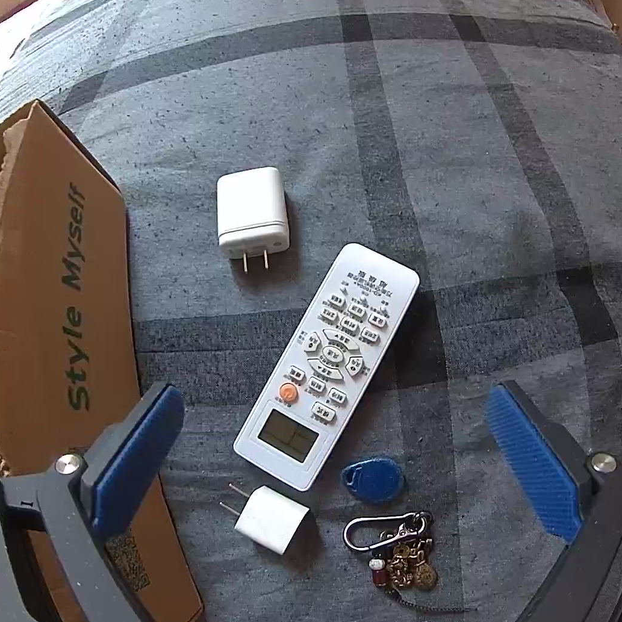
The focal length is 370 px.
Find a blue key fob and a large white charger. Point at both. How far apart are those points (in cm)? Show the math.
Blue key fob: pixel (375, 480), depth ≈ 17.3 cm
Large white charger: pixel (251, 209), depth ≈ 21.6 cm
Offset across the image ≈ 16.3 cm
Depth offset = 21.6 - 17.3 = 4.3 cm
Total distance = √(offset across the image² + depth offset²) = √(16.3² + 4.3²) = 16.9 cm
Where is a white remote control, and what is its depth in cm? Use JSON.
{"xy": [333, 359], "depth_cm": 18.6}
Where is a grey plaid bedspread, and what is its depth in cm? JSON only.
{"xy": [465, 130], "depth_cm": 25.0}
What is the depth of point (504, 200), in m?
0.22
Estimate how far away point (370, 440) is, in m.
0.18
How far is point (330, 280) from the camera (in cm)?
20.0
